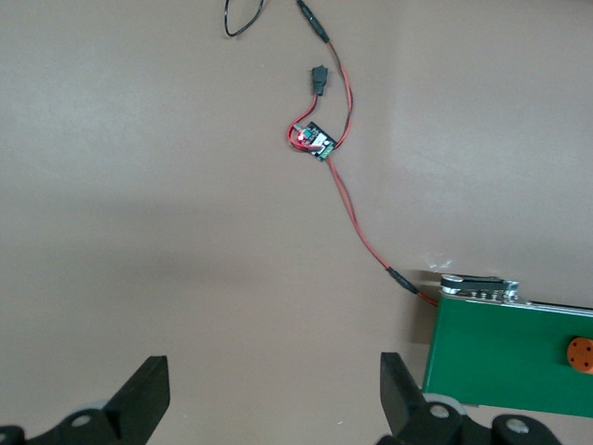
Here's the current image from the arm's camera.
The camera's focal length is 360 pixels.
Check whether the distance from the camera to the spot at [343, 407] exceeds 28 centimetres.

Yes.

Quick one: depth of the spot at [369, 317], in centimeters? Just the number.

55.8

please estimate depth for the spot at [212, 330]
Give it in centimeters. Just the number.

55.9

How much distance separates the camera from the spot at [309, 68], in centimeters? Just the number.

50.4

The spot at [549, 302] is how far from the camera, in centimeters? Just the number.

55.7

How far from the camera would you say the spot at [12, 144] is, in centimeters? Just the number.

51.4

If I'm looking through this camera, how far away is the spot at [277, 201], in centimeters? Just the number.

53.0

